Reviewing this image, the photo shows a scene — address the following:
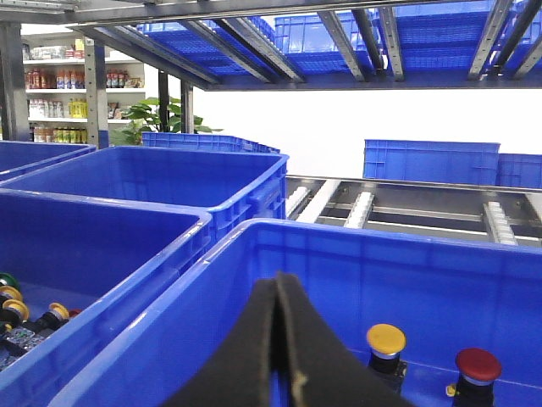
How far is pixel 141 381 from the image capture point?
1.046 ft

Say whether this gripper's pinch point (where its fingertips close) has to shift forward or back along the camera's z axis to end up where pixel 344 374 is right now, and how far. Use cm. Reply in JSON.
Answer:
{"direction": "back", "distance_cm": 4.8}

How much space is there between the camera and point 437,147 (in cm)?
145.5

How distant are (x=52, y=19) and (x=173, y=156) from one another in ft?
2.756

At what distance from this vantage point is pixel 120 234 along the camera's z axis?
57.9 cm

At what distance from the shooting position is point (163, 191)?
3.066ft

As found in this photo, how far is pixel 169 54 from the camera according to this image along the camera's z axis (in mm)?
1826

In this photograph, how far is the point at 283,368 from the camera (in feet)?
0.313

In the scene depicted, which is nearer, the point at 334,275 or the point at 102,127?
the point at 334,275

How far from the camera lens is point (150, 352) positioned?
326mm

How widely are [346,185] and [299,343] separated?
1.105 meters

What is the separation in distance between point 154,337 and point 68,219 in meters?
0.340

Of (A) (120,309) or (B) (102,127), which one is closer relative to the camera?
(A) (120,309)

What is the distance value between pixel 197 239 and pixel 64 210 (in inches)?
8.99

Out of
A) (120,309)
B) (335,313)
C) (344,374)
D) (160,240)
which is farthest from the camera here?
(160,240)

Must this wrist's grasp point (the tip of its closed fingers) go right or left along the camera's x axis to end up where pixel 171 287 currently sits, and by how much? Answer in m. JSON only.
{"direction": "left", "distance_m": 0.089}

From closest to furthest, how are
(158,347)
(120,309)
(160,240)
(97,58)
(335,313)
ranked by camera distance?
(158,347) → (120,309) → (335,313) → (160,240) → (97,58)

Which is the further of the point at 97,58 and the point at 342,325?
the point at 97,58

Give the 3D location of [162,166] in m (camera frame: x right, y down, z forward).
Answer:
(-0.233, -0.060, 0.917)

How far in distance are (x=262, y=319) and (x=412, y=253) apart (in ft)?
1.288

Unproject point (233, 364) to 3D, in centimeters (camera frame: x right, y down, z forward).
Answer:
(-0.6, 3.0, 7.4)

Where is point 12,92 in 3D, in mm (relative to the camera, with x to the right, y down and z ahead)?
(-720, -284, 1184)

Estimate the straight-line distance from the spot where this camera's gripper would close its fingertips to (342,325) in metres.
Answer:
0.420

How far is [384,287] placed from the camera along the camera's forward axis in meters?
0.472

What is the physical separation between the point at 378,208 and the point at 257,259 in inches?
27.46

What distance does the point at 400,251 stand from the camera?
45.2 centimetres

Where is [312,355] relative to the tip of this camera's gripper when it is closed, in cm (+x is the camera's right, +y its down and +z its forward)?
(0.5, -0.3, -4.1)
